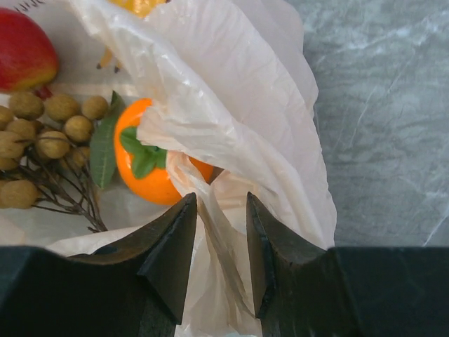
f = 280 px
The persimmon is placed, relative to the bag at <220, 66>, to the left in this shot.
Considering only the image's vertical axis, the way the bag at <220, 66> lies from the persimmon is up.
